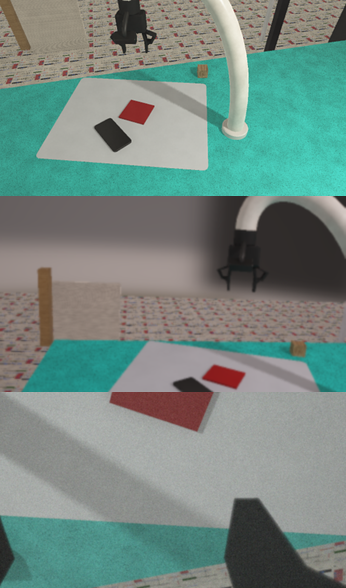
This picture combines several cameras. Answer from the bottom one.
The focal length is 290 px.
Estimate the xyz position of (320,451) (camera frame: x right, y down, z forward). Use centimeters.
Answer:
(17.2, -4.5, 35.9)

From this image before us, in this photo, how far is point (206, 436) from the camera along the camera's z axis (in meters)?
0.345

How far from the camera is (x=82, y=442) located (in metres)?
0.343

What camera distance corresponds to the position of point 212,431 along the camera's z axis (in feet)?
1.123

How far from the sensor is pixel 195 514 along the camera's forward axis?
0.398m

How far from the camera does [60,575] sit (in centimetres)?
44.7

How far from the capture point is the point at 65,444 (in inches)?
13.50

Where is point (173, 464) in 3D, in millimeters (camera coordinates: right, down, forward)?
(0, -31, 361)

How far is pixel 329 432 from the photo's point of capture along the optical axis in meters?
0.349

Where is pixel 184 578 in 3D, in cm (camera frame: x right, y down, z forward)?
(6.1, 50.1, 167.0)

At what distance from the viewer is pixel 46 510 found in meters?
0.388

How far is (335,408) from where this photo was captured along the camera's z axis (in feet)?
1.100
